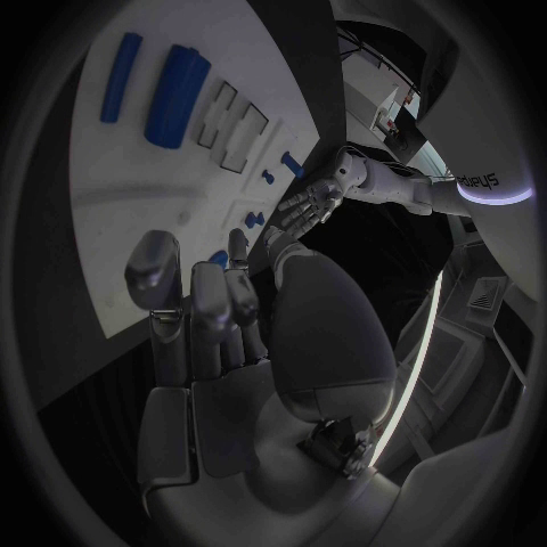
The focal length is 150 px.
[request] Between pixel (267, 121) and pixel (137, 332), how far is it in centimetres?
[reply] It comes to 37.8 cm.
[request] Between pixel (196, 256) and pixel (399, 245), how far is it in centimetres?
[reply] It comes to 145.3 cm.
[request] Between pixel (254, 210) and pixel (270, 171), how far is it in centimetres?
[reply] It comes to 7.8 cm.
[request] How far is pixel (267, 121) from me, looking through this camera in centimetres?
[reply] 15.1 cm, roughly.
[request] Give me the range from the camera to pixel (389, 263). (in centimetres)
[reply] Close to 101.0 cm.
[request] What's the distance to pixel (270, 171) from the camera position in centimetres?
[reply] It's roughly 25.4 cm from the lens.
